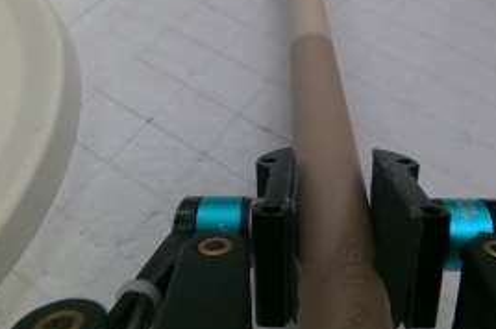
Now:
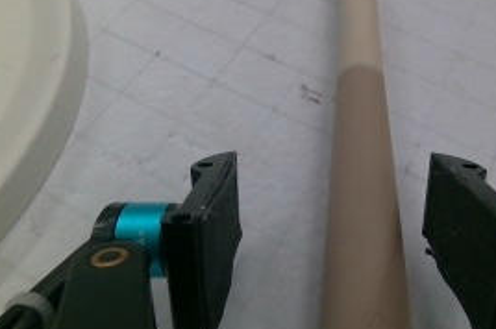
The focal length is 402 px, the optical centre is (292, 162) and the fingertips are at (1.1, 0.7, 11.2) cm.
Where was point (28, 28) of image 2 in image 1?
[17, 90]
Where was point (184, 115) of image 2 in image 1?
[169, 192]
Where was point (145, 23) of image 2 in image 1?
[141, 84]
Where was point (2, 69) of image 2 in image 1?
out of view
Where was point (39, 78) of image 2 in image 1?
[22, 148]
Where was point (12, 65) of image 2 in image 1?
out of view
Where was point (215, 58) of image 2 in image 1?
[209, 128]
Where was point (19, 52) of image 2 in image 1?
[5, 117]
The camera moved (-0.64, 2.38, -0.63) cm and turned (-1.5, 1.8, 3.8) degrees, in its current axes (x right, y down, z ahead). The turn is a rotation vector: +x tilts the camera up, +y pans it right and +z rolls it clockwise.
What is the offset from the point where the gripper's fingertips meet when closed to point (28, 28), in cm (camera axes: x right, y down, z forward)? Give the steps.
Same point in image 1: (17, 90)
Lens distortion: small
Without the rotation = (17, 90) rotated by (1.5, -1.8, -3.8) degrees = (-8, 97)
Parallax in y = 97 - 28 = 69 px
Pixels from centre = 97 - 162 = -65 px
Depth = (focal length · move down - pixels from centre · move ahead) / parallax = (402 · 2.38 - (-65) · (-0.63)) / 69 = (956.76 - 40.95) / 69 = 915.81 / 69 = 13.3 cm
Right of the camera = (x - centre x) · depth / focal length = (28 - 292) · 13.3 / 402 = -8.7 cm
Down from the camera = (y - centre y) · depth / focal length = (28 - 162) · 13.3 / 402 = -4.4 cm
From the fingertips = (right, down, depth) - fingertips = (-8.7, -4.4, 13.3) - (1.1, 0.7, 11.2) = (-9.8, -5.1, 2.1) cm
If I closed now, would that point be between the fingertips? no
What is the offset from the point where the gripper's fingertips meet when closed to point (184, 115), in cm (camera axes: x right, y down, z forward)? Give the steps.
Same point in image 1: (169, 192)
Lens distortion: small
Without the rotation = (169, 192) rotated by (1.5, -1.8, -3.8) degrees = (157, 190)
Parallax in y = 190 - 115 = 75 px
Pixels from centre = 190 - 162 = 28 px
Depth = (focal length · move down - pixels from centre · move ahead) / parallax = (402 · 2.38 - 28 · (-0.63)) / 75 = (956.76 - (-17.64)) / 75 = 974.4 / 75 = 13.0 cm
Right of the camera = (x - centre x) · depth / focal length = (184 - 292) · 13.0 / 402 = -3.5 cm
Down from the camera = (y - centre y) · depth / focal length = (115 - 162) · 13.0 / 402 = -1.5 cm
From the fingertips = (right, down, depth) - fingertips = (-3.5, -1.5, 13.0) - (1.1, 0.7, 11.2) = (-4.6, -2.2, 1.8) cm
If I closed now, would that point be between the fingertips? no
